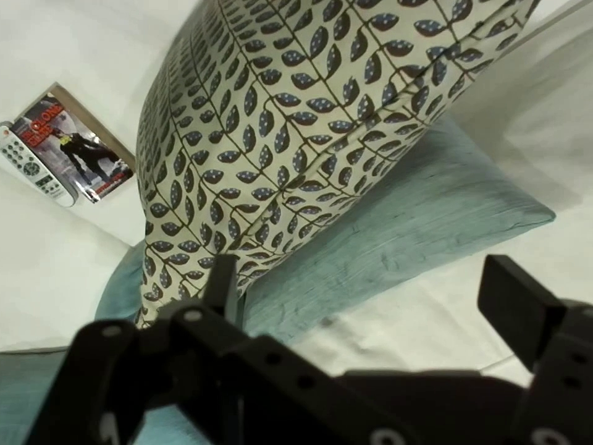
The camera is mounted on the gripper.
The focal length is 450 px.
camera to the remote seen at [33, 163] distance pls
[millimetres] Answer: approximately 722 millimeters
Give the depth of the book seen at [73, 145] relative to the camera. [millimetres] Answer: approximately 700 millimeters
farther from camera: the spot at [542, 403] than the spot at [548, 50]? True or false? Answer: false
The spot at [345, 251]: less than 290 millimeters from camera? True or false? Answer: false
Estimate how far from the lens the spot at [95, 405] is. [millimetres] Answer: approximately 82 millimeters
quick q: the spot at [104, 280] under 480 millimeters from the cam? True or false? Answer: false
